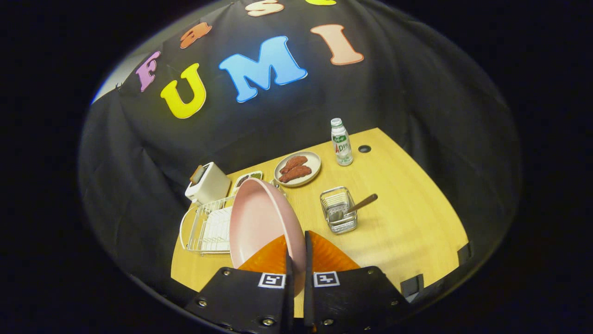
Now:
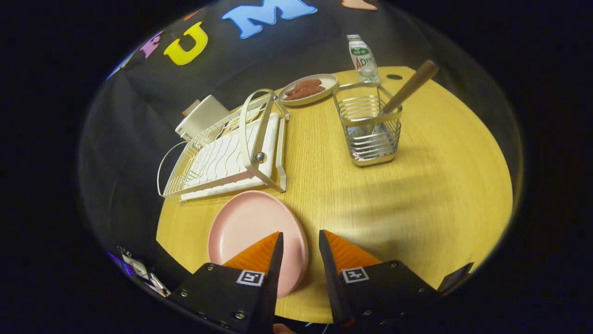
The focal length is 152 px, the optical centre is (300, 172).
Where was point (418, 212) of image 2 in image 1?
[370, 256]
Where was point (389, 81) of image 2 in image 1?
[360, 157]
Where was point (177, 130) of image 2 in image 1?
[188, 195]
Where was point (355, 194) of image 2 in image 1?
hidden
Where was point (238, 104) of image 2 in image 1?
[235, 170]
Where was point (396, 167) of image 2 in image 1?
[357, 232]
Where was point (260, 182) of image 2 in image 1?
hidden
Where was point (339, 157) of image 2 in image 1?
[322, 226]
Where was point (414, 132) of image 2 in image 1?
[371, 208]
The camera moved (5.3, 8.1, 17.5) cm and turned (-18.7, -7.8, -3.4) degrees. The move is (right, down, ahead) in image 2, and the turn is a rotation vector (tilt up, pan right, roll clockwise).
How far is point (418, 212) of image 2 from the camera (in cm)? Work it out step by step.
In image 1: (370, 256)
Lens distortion: too large to triangulate
Estimated depth ≈ 13.2 cm
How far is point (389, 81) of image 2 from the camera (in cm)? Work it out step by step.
In image 1: (360, 157)
Lens distortion: too large to triangulate
Estimated depth ≈ 32.8 cm
